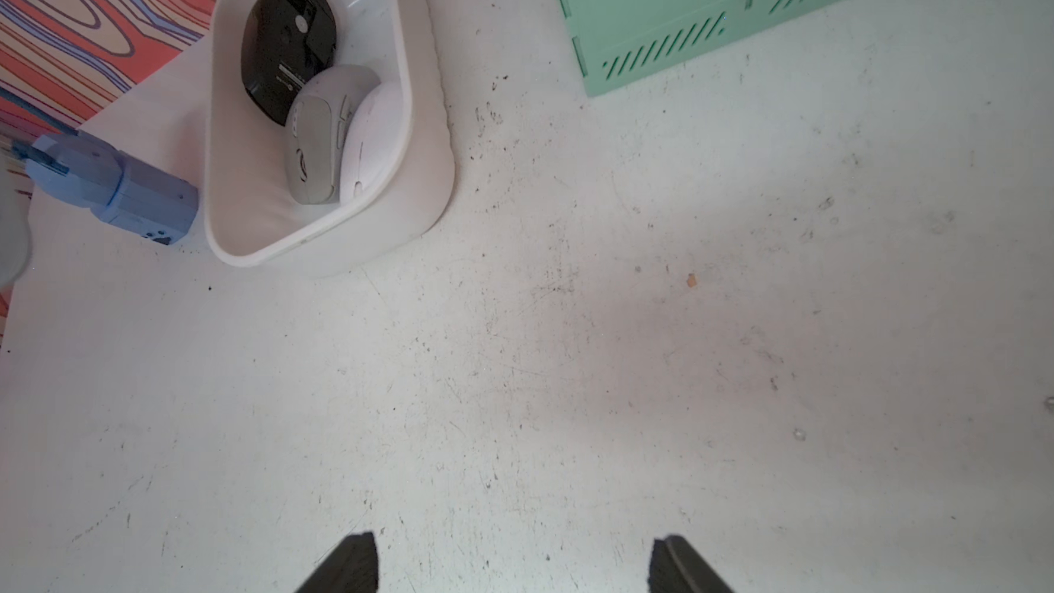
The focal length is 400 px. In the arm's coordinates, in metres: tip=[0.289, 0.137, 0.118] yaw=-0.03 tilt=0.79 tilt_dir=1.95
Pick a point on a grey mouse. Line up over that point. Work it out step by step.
Grey mouse: pixel (324, 107)
Spot straight below the gripper: (610, 498)
Gap right in the picture ≈ -0.178 m
Gap up in the picture ≈ 0.235 m
Picture right, in the arm's axes = (cos(yaw), sin(yaw)) = (cos(-0.03), sin(-0.03)) = (1.000, -0.030)
Picture up, in the arm's axes = (-sin(yaw), cos(yaw)) = (0.030, 1.000)
Move = gap right * picture right + gap up * picture up = -0.178 * (1.000, -0.030) + 0.235 * (0.030, 1.000) = (-0.171, 0.240) m
Target = tip + move = (0.289, 0.137) + (-0.171, 0.240) = (0.118, 0.377) m
Distance to move = sqrt((-0.171)^2 + 0.240^2) = 0.295 m
Lined up before moving (within 0.02 m)? 0.295 >= 0.02, so no
